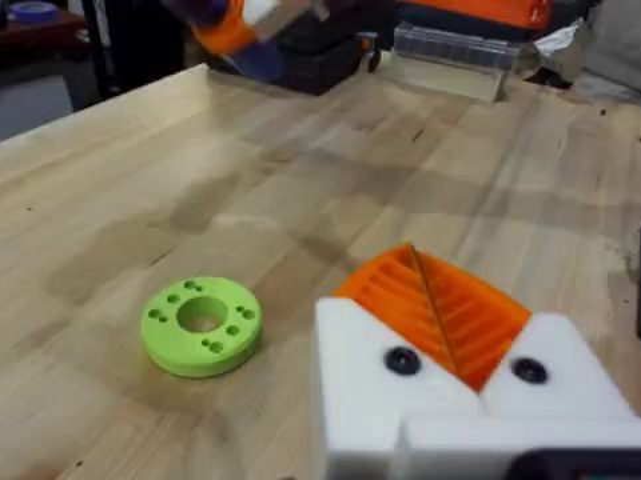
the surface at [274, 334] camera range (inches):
15
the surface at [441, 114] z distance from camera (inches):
30
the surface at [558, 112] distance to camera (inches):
32
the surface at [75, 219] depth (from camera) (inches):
19
